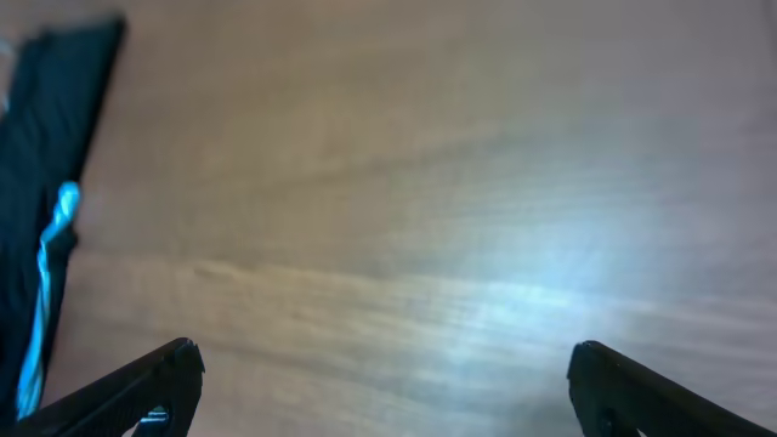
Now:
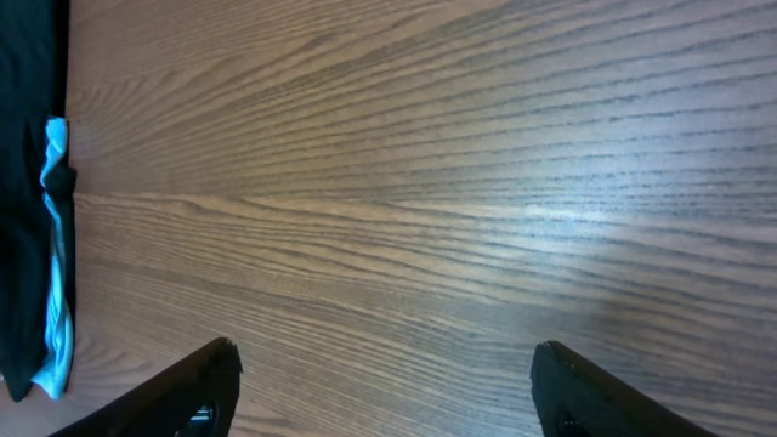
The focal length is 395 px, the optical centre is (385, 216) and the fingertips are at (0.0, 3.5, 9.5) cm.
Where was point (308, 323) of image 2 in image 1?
[302, 378]
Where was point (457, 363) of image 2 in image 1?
[435, 408]
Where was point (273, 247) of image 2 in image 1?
[275, 310]
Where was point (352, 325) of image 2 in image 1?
[342, 378]
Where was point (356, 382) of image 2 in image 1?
[342, 430]
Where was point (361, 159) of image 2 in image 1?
[359, 240]
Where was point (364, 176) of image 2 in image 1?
[361, 254]
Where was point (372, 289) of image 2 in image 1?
[362, 348]
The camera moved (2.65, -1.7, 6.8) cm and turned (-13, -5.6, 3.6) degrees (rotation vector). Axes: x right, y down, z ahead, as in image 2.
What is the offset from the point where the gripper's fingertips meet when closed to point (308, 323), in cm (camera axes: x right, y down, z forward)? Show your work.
In image 1: (302, 378)
Lens distortion: small
With the camera's turn undone = (302, 378) rotated by (13, 5.6, -3.6) degrees = (352, 282)
Disparity in x = 352 - 308 = 44 px
Pixels from centre = 352 - 385 = -33 px
Depth = (focal length · move right - pixels from centre · move ahead) / disparity = (395 · 2.65 - (-33) · 6.8) / 44 = (1046.75 - (-224.4)) / 44 = 1271.15 / 44 = 28.9 cm
Right of the camera = (x - centre x) · depth / focal length = (308 - 385) · 28.9 / 395 = -5.6 cm
Down from the camera = (y - centre y) · depth / focal length = (323 - 216) · 28.9 / 395 = 7.8 cm
From the fingertips = (right, down, depth) - fingertips = (-5.6, 7.8, 28.9) - (0.0, 3.5, 9.5) = (-5.6, 4.3, 19.4) cm
Between the fingers? no
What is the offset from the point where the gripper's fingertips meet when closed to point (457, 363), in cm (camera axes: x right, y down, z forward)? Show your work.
In image 1: (435, 408)
Lens distortion: small
With the camera's turn undone = (435, 408) rotated by (13, 5.6, -3.6) degrees = (478, 305)
Disparity in y = 305 - 363 = -58 px
Pixels from centre = 305 - 216 = 89 px
Depth = (focal length · move down - pixels from centre · move ahead) / disparity = (395 · (-1.7) - 89 · 6.8) / (-58) = (-671.5 - 605.2) / (-58) = -1276.7 / (-58) = 22.0 cm
Right of the camera = (x - centre x) · depth / focal length = (457 - 385) · 22.0 / 395 = 4.0 cm
Down from the camera = (y - centre y) · depth / focal length = (363 - 216) · 22.0 / 395 = 8.2 cm
From the fingertips = (right, down, depth) - fingertips = (4.0, 8.2, 22.0) - (0.0, 3.5, 9.5) = (4.0, 4.7, 12.5) cm
Between the fingers? no
